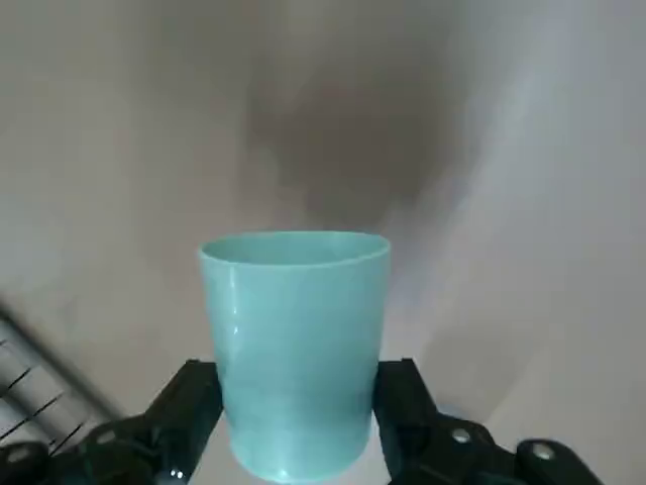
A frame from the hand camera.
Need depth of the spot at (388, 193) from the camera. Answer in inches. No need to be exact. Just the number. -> 11
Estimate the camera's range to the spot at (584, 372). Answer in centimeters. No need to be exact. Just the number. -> 29
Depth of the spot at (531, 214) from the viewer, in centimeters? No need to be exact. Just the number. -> 25
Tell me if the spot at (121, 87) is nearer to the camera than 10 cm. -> no
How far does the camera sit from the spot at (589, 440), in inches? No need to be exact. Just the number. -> 12
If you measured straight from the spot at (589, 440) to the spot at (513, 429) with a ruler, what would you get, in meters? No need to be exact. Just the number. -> 0.06
